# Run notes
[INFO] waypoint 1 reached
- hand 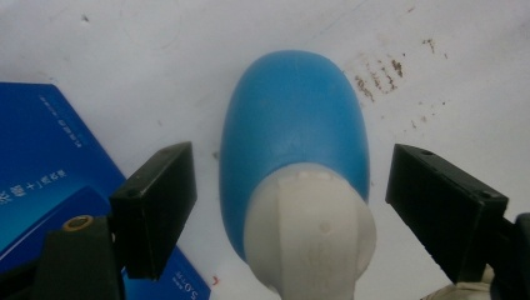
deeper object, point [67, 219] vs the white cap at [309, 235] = point [67, 219]
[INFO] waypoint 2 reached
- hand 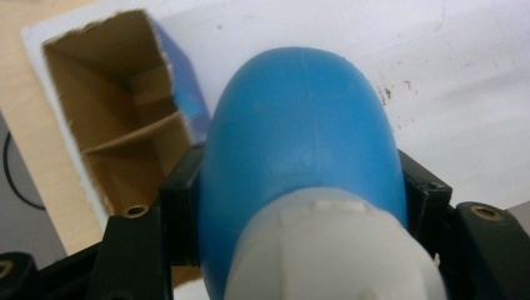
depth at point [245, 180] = 7.1 cm
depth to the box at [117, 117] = 33.0 cm
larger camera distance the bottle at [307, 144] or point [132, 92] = point [132, 92]
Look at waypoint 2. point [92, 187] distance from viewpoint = 42.0 cm
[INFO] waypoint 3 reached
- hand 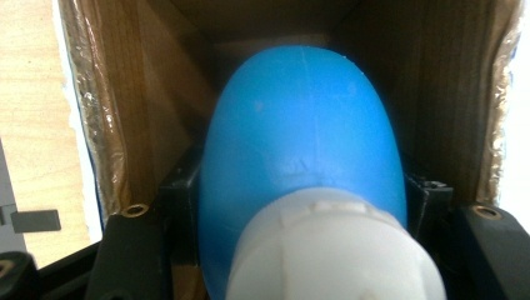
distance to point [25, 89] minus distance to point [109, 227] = 17.4 cm
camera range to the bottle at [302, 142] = 7.1 cm
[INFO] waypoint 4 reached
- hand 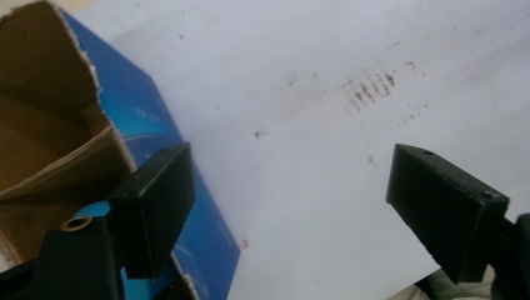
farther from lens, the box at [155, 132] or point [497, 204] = the box at [155, 132]
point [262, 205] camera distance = 33.6 cm
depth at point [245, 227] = 33.6 cm
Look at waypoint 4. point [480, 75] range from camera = 34.0 cm
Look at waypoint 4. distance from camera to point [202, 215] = 26.9 cm
